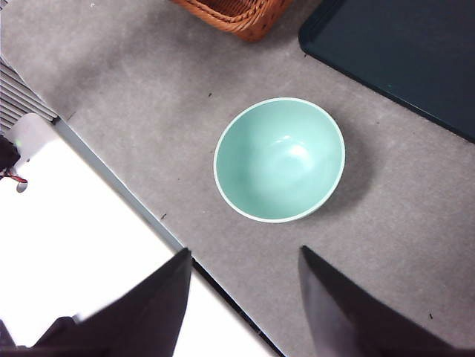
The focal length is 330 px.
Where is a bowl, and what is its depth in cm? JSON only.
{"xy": [279, 163], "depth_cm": 35.7}
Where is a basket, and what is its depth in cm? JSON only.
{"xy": [248, 18], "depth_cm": 35.3}
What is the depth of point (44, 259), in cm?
41.0
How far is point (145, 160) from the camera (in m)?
0.41
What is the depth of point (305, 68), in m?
0.39
